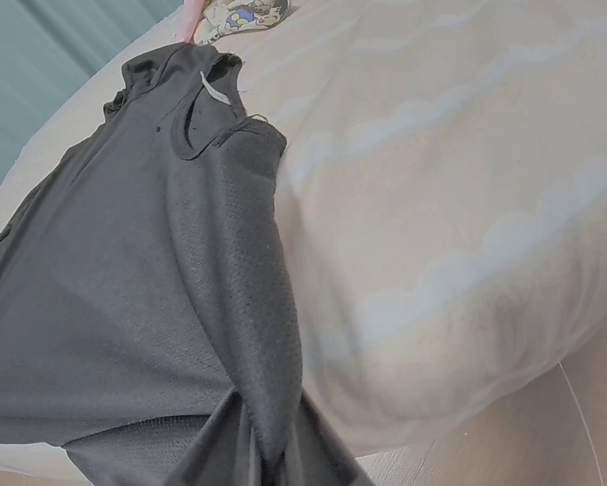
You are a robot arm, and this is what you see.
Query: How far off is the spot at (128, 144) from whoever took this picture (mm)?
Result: 241 mm
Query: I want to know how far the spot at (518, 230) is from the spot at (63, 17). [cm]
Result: 191.6 cm
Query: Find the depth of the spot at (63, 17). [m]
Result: 0.872 m
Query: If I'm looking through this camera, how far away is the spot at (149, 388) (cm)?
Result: 10.7 cm
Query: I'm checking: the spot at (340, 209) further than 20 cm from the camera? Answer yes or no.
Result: no
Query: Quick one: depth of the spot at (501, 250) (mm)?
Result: 95 mm
